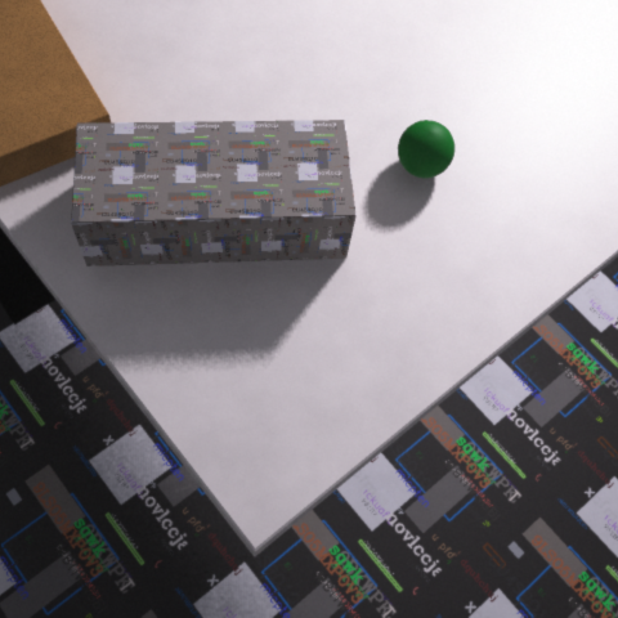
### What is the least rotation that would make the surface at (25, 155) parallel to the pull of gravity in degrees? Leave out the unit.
1

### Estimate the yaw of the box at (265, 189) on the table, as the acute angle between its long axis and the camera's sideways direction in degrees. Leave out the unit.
4

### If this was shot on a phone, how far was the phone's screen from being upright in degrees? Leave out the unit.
64

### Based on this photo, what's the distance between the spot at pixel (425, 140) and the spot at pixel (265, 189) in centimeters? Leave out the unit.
17.8

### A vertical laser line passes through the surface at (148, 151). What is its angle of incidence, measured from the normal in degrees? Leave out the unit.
0

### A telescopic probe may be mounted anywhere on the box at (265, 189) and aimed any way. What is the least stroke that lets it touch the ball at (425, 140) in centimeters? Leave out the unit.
6.0

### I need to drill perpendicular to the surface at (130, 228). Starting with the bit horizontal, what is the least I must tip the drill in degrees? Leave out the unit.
0

